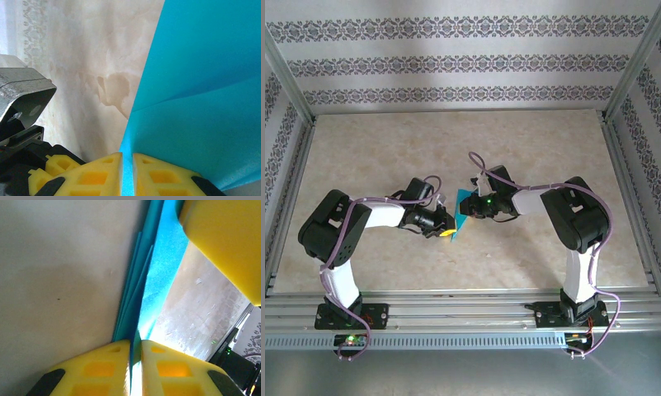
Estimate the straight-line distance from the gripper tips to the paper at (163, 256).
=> 4.6 centimetres
